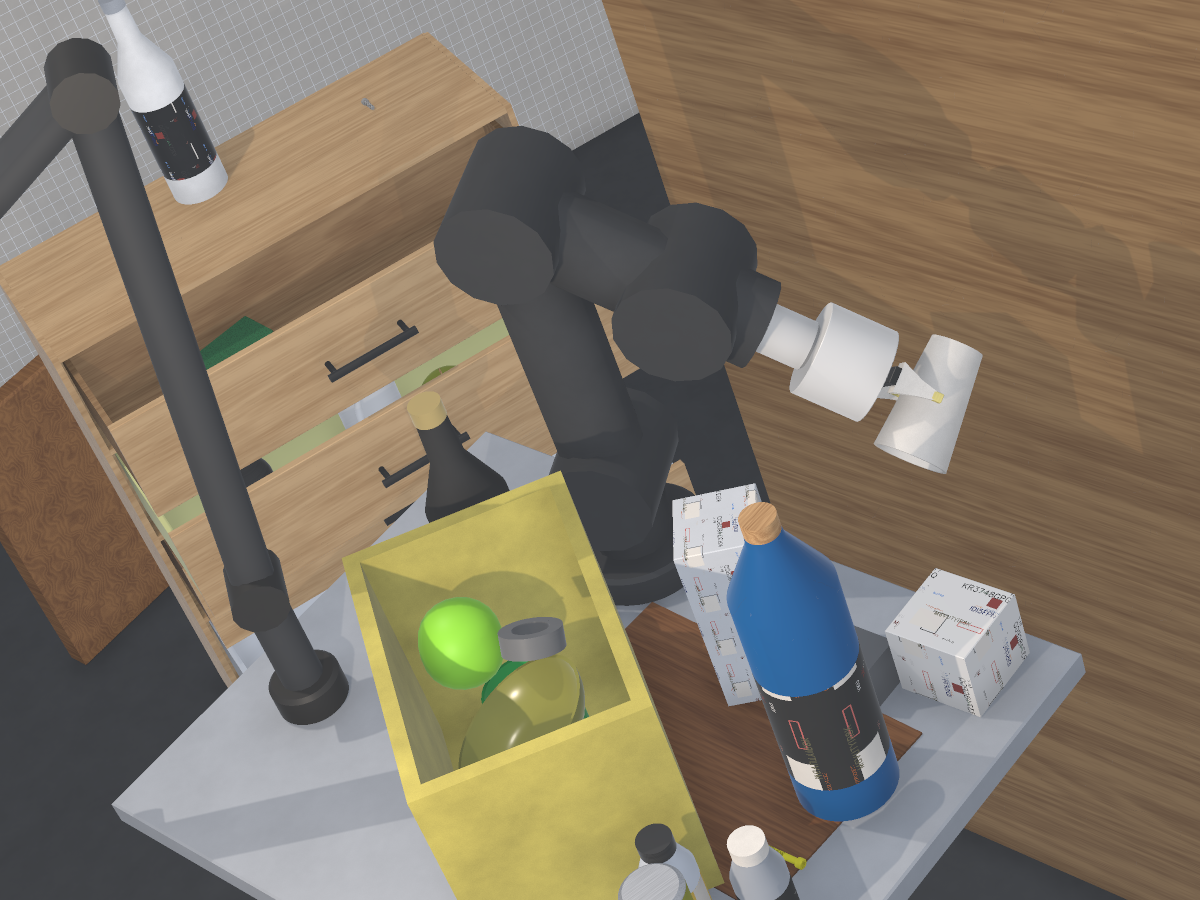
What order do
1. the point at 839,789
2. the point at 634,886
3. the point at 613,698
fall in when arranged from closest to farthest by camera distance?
the point at 634,886 < the point at 839,789 < the point at 613,698

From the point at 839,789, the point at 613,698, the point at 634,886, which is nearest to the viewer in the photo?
the point at 634,886

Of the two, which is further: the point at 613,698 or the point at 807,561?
the point at 613,698

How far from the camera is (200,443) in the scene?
214.3 cm

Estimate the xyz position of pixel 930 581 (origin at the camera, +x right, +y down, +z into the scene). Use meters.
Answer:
(0.279, 0.111, 2.153)

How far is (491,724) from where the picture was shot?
2.10m

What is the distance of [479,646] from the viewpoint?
2.11 meters

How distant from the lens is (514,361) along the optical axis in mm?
3230

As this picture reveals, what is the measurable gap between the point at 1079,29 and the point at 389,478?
1295 mm

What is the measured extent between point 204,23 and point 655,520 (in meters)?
2.12

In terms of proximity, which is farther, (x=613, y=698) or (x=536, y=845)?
(x=613, y=698)

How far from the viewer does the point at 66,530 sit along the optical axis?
12.690ft

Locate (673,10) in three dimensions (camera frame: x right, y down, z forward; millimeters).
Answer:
(72, -431, 2496)

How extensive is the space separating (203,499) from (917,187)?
74.8 centimetres

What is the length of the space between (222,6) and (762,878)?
101.43 inches

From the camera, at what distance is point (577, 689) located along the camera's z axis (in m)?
2.02

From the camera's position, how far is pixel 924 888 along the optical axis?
3200mm

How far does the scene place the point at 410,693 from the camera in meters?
2.14

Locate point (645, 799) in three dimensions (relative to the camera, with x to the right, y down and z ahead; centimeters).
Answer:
(3.6, 27.3, 199.0)

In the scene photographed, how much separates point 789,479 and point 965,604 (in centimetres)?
84.0

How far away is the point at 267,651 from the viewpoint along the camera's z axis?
230.7 centimetres

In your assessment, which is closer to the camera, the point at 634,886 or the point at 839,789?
the point at 634,886

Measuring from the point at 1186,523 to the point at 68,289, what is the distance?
1.50m
